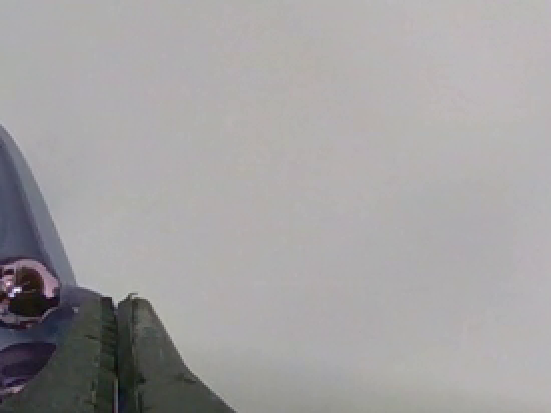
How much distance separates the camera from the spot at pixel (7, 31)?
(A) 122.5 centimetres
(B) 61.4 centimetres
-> B
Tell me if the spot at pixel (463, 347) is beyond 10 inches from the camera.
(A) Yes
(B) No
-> A
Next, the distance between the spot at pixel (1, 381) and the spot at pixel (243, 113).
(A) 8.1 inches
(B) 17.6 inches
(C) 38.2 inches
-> B
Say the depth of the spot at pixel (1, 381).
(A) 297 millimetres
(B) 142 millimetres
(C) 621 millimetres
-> B
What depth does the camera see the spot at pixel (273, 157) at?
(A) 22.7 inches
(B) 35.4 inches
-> A
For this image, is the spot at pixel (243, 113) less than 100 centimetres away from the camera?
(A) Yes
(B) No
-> A
